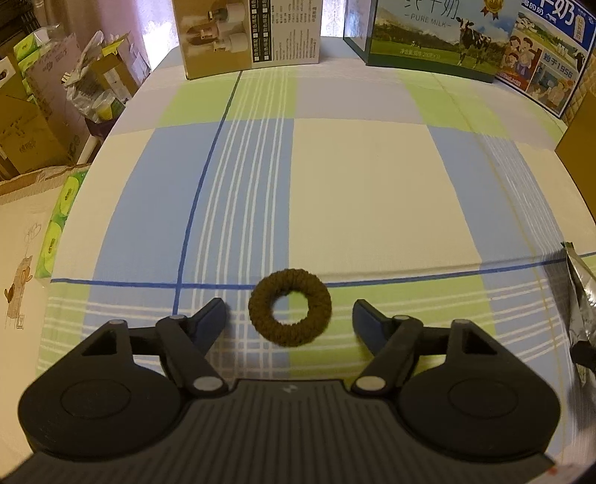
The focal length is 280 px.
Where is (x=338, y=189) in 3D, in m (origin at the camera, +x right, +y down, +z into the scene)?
(0.037, -0.037, 0.210)

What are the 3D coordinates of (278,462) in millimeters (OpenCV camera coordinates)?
(-2, 41, 38)

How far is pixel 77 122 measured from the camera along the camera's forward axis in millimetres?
695

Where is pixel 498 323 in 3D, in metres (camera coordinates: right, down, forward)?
(0.148, 0.062, 0.151)

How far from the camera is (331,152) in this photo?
0.760 ft

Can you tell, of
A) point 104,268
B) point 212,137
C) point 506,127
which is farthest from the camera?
point 506,127

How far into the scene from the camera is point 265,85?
294mm

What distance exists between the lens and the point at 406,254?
0.18 meters

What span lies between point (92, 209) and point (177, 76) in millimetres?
228

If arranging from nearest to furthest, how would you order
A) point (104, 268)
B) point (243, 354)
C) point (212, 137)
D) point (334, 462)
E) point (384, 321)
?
point (334, 462) < point (384, 321) < point (243, 354) < point (104, 268) < point (212, 137)

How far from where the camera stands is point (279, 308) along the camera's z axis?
161 mm

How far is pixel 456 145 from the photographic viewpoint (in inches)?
9.68

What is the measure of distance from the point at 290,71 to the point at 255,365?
0.33 meters

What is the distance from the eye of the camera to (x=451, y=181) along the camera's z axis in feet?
0.72

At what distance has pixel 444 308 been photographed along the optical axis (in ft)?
0.52

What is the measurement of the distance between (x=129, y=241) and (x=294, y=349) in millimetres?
142

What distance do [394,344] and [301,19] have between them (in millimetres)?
359

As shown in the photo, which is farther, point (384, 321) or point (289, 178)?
point (289, 178)

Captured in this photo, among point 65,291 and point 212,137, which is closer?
point 65,291

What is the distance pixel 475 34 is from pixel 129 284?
1.799 feet

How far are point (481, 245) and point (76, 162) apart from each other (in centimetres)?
106.9

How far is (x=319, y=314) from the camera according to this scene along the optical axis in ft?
0.49
